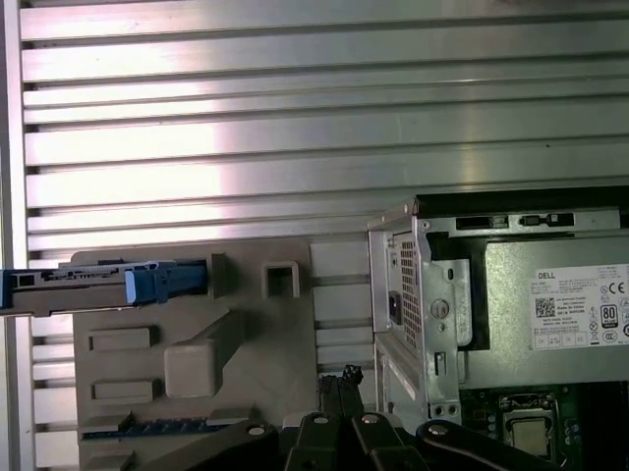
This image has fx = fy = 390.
The disk at (69,288) appears at a camera distance of 20 cm.
Straight-line distance, the disk at (69,288) to point (266,268): 14 cm.
Measured from the camera, point (266,268) is 32 cm away.
In this photo, of point (86,141) and point (178,285), the one closer to the camera is point (178,285).
A string stretched from point (178,285) to point (98,319) would measure 14 cm.
From the lens, point (16,26) is about 36 cm away.
The camera sees point (175,447) at a depth of 34 cm.
